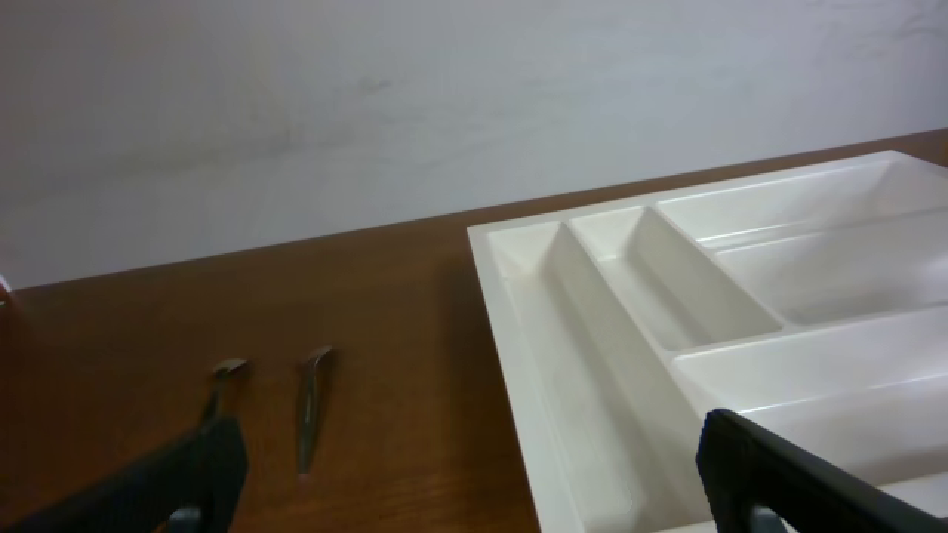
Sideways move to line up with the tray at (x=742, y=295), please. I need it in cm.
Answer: right by 17.8
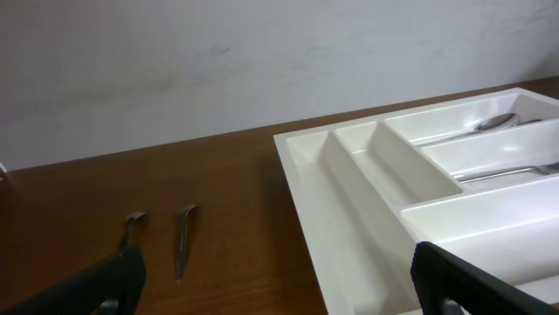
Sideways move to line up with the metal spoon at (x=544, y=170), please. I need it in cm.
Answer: right by 34.4
